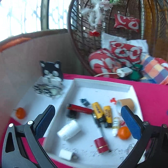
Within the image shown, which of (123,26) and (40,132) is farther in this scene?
(123,26)

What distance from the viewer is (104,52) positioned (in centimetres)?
55.7

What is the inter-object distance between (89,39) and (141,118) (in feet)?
2.270

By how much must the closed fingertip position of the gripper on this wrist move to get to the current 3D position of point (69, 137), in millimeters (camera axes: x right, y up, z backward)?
(-44, -100, -39)

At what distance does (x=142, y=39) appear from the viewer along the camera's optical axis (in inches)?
26.02

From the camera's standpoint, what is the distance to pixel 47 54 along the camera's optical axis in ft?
1.470

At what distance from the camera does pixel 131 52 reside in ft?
2.171

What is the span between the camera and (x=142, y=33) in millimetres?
632

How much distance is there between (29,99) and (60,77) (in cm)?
17.8

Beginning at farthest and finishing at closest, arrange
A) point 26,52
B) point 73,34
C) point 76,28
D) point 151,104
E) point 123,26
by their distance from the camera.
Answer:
point 123,26, point 76,28, point 73,34, point 26,52, point 151,104

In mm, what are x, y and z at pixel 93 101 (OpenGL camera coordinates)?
(37, -64, -292)

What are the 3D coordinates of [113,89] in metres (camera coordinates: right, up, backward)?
(0.129, -0.026, -0.331)

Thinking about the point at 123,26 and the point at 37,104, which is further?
the point at 123,26

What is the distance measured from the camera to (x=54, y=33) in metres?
0.503

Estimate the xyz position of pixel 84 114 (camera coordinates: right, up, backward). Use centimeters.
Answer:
(0.0, -10.0, -24.7)

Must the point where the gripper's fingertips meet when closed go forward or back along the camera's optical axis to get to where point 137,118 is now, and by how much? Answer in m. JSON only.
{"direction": "back", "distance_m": 0.060}

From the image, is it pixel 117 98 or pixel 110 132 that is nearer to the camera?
pixel 110 132

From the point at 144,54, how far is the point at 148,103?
0.660m

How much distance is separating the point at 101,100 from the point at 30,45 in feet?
1.376

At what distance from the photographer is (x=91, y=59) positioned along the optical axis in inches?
18.30

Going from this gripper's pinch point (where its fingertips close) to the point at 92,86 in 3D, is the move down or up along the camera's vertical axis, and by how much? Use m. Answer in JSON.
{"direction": "up", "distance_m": 0.027}

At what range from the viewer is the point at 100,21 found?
417 mm

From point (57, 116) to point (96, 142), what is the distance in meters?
0.129

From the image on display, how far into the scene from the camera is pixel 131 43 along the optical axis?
2.377ft

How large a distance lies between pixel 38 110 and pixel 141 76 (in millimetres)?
680

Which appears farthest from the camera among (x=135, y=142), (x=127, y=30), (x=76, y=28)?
(x=127, y=30)

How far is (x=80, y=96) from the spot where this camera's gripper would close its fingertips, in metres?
0.186
